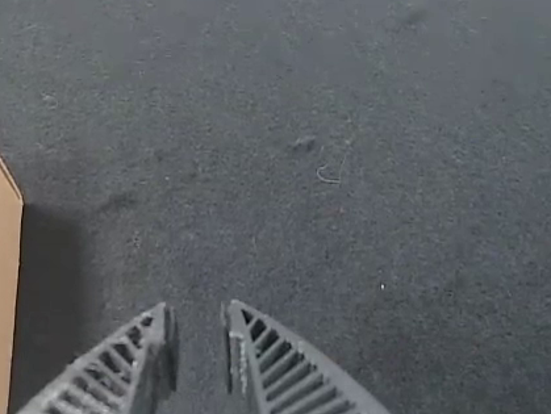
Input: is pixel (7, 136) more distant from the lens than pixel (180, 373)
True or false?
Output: true
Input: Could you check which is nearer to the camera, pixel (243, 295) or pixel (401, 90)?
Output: pixel (243, 295)
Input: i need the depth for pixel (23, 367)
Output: 21.5 cm
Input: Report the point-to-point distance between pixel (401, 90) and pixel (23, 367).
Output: 21.0 cm
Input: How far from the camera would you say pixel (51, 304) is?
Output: 23.2 cm
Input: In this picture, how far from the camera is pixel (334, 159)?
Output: 27.2 cm
